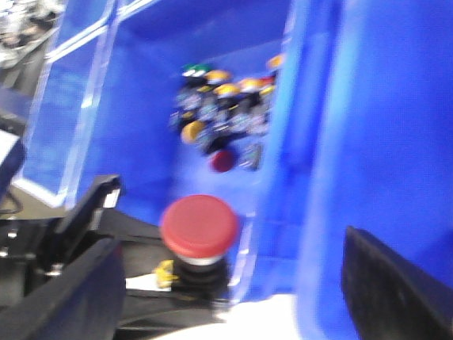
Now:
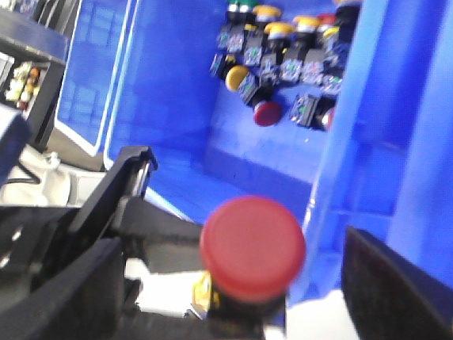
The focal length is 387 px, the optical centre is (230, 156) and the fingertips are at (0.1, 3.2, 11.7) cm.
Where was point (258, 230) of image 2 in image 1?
[202, 215]
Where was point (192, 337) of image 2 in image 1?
[157, 307]
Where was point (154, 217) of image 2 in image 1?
[125, 223]
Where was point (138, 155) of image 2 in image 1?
[110, 181]
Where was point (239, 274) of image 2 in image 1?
[188, 244]
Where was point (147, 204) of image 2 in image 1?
[119, 214]
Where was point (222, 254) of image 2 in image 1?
[176, 232]
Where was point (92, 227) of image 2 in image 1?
[72, 232]
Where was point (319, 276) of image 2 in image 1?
[261, 279]
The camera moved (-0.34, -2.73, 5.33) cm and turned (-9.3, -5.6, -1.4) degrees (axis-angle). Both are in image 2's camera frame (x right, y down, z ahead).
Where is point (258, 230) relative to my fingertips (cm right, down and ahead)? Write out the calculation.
Same point in image 1: (202, 215)
Lens distortion: small
Corrected for the turn = (202, 215) rotated by (9.3, 5.6, 1.4) degrees = (239, 151)
Parallax in y = 151 − 230 = -79 px
Pixels from centre = 151 − 156 = -5 px
Depth = (focal length × move down − pixels from centre × move ahead) ÷ parallax = (387 × (-2.73) − (-5) × 5.33) ÷ (-79) = (-1056.51 − (-26.65)) ÷ (-79) = -1029.86 ÷ (-79) = 13.0 cm
Right of the camera = (x − centre x) × depth ÷ focal length = (258 − 230) × 13.0 ÷ 387 = 0.9 cm
Down from the camera = (y − centre y) × depth ÷ focal length = (230 − 156) × 13.0 ÷ 387 = 2.5 cm
From the fingertips = (right, down, depth) − fingertips = (0.9, 2.5, 13.0) − (0.1, 3.2, 11.7) = (0.8, -0.7, 1.3) cm
Is that point where the fingertips would close? maybe
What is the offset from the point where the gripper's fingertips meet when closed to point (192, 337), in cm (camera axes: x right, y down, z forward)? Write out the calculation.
Same point in image 1: (157, 307)
Lens distortion: small
Corrected for the turn = (157, 307) rotated by (9.3, 5.6, 1.4) degrees = (195, 236)
Parallax in y = 236 − 337 = -101 px
Pixels from centre = 236 − 156 = 80 px
Depth = (focal length × move down − pixels from centre × move ahead) ÷ parallax = (387 × (-2.73) − 80 × 5.33) ÷ (-101) = (-1056.51 − 426.4) ÷ (-101) = -1482.91 ÷ (-101) = 14.7 cm
Right of the camera = (x − centre x) × depth ÷ focal length = (192 − 230) × 14.7 ÷ 387 = -1.4 cm
Down from the camera = (y − centre y) × depth ÷ focal length = (337 − 156) × 14.7 ÷ 387 = 6.9 cm
From the fingertips = (right, down, depth) − fingertips = (-1.4, 6.9, 14.7) − (0.1, 3.2, 11.7) = (-1.5, 3.7, 3.0) cm
Is that point where the fingertips would close? no
